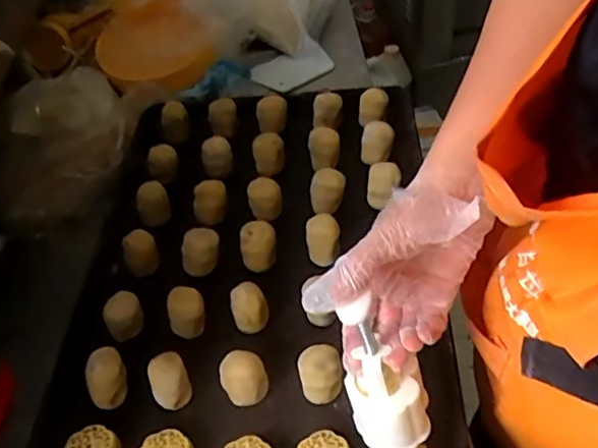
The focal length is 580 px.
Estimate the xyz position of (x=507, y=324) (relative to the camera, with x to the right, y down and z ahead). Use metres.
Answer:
(0.166, 0.079, 0.456)

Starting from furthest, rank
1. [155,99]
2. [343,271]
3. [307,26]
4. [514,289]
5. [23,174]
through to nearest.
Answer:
[307,26] > [155,99] > [23,174] > [514,289] > [343,271]

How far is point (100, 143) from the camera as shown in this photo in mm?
832

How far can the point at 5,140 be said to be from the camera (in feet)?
2.694

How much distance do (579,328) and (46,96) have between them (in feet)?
2.658

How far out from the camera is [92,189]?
0.835 m

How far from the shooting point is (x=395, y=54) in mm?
1861

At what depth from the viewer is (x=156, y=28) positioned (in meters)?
0.965

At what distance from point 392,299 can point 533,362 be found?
113mm

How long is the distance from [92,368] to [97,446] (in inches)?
2.81

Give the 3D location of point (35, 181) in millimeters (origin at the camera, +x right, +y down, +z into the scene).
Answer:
(-365, -59, 810)

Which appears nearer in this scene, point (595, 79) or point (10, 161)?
point (595, 79)

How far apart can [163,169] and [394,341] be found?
0.467m

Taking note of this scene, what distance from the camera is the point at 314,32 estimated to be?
106.2 centimetres

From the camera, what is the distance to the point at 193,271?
0.678m

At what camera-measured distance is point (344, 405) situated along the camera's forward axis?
1.846 feet

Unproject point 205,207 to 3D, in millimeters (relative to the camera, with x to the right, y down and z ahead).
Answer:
(-115, -21, 722)

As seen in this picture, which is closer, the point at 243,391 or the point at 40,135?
the point at 243,391

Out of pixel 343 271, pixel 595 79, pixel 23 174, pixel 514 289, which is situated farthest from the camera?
pixel 23 174

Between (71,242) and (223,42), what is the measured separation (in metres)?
0.411

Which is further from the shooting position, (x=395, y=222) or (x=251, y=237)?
(x=251, y=237)

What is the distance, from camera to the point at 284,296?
682 millimetres

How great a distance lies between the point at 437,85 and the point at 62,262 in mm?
1395
